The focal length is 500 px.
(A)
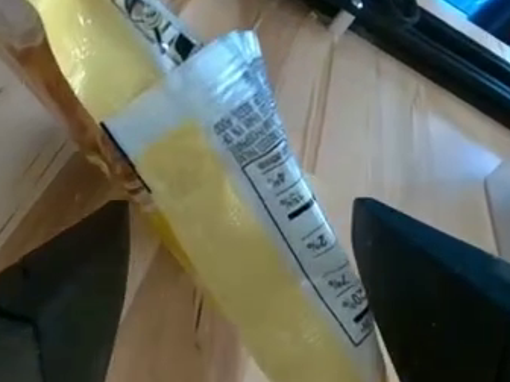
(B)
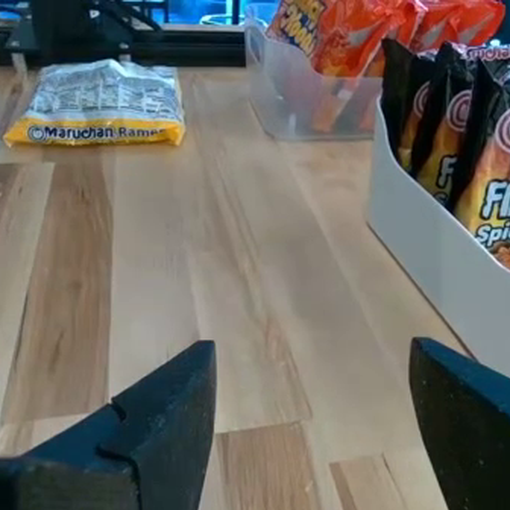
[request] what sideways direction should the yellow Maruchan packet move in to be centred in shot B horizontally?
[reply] right
